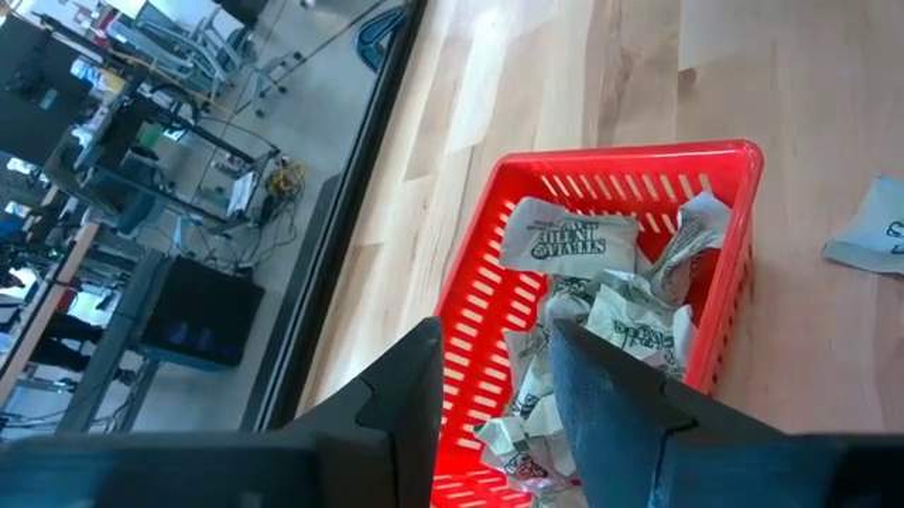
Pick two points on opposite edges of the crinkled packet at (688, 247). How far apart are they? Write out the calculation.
Real span ≈ 4.2 cm
Opposite edges: (661, 298), (715, 199)
Span in pixels = √((715 − 661)² + (298 − 199)²) = 113 px
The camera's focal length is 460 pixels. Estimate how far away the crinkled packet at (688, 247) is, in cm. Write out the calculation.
Depth = focal length × real span ÷ span in pixels = 460 × 4.2 ÷ 113 = 17.1 cm
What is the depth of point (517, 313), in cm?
22.8
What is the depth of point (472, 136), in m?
0.344
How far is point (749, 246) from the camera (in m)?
0.162
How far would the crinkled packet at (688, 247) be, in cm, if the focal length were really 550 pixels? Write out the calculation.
Depth = focal length × real span ÷ span in pixels = 550 × 4.2 ÷ 113 = 20.4 cm
